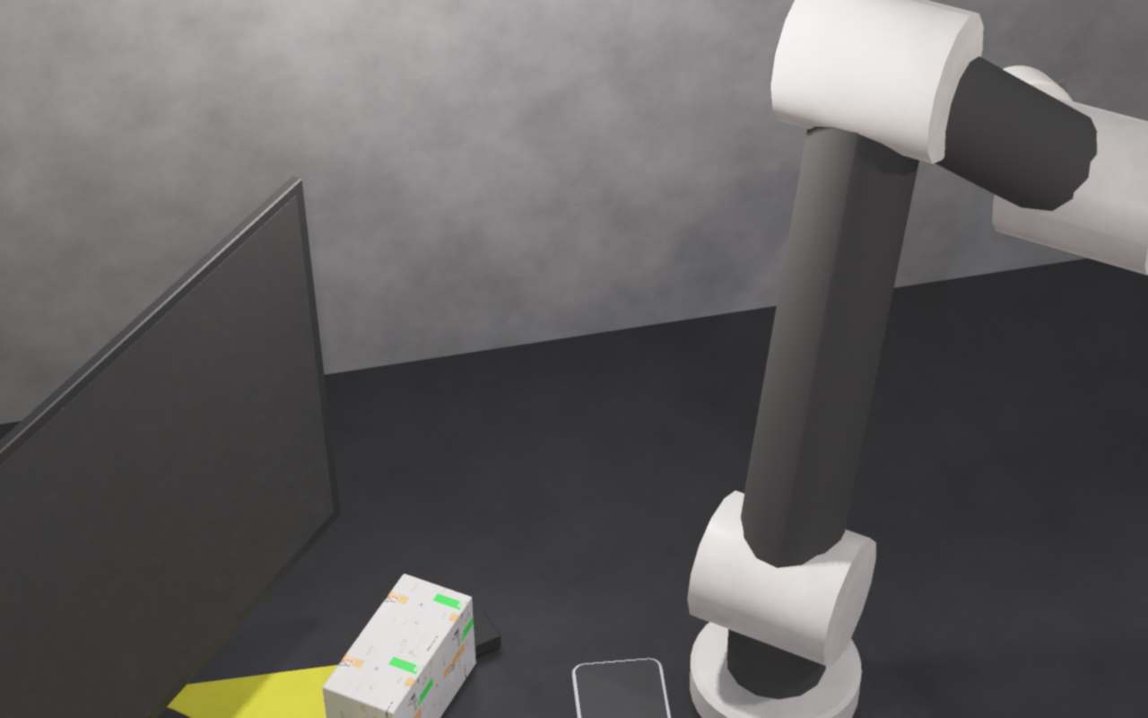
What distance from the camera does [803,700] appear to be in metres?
1.707

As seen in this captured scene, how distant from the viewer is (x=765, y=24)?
6.269 feet

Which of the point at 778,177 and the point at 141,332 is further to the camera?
the point at 778,177

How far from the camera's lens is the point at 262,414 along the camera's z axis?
158.6 cm

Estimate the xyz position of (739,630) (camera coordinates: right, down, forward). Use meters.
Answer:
(0.127, 0.209, 1.661)

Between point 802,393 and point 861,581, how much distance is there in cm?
19.1

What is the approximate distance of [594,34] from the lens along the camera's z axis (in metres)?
1.878

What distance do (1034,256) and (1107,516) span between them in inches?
13.94

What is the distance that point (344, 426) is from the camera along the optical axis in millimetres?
2004

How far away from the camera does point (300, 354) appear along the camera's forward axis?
5.271ft

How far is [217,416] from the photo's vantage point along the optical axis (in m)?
1.531

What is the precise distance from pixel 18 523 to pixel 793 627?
58.8 cm

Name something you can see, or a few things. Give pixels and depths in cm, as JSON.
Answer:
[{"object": "box", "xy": [406, 656], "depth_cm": 168.3}]

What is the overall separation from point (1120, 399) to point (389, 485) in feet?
2.253

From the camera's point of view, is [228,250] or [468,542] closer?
[228,250]

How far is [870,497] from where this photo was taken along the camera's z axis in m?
1.927

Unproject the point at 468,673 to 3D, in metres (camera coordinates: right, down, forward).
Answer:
(-0.087, 0.258, 1.773)

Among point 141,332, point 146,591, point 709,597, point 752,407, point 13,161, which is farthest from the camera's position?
point 752,407
